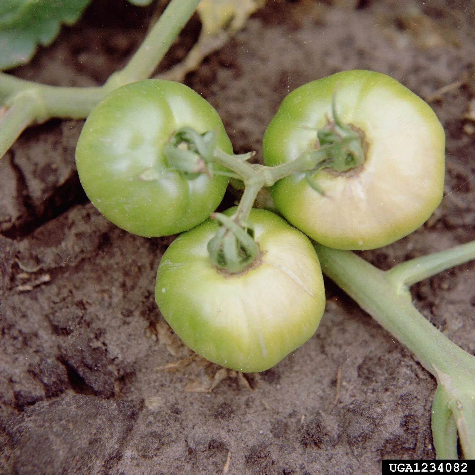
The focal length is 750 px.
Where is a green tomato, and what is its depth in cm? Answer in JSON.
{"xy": [382, 170], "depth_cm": 26.2}
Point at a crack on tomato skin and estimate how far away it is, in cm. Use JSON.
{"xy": [292, 277], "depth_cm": 26.1}
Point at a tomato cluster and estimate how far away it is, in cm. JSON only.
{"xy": [301, 196], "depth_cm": 27.2}
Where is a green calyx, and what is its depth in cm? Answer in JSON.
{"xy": [337, 147], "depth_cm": 25.1}
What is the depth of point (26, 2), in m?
0.300
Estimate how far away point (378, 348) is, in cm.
30.9
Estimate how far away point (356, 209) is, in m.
0.267
